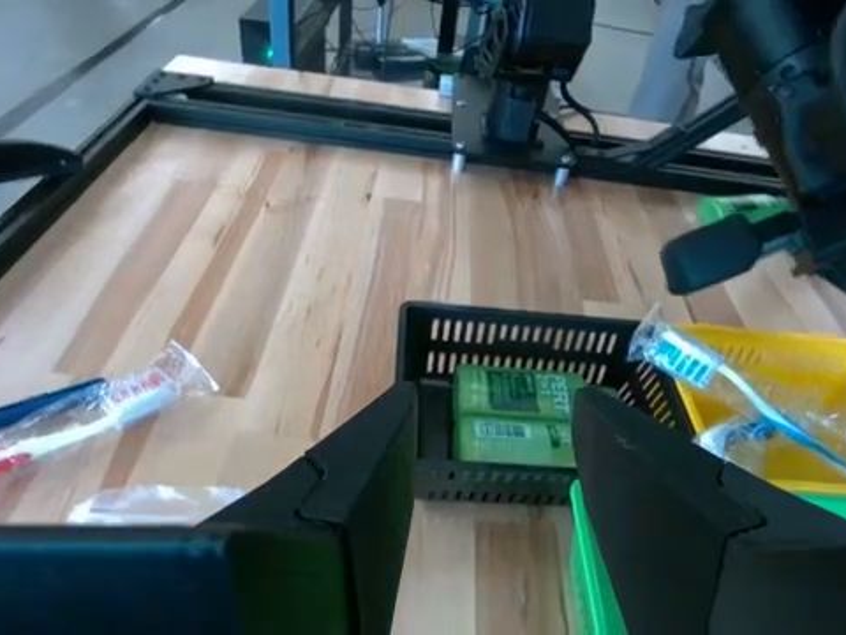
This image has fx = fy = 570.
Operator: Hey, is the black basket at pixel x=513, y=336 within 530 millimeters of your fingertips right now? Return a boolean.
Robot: True
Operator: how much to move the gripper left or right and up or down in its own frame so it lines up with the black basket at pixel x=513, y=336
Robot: Right 30 millimeters, down 72 millimeters
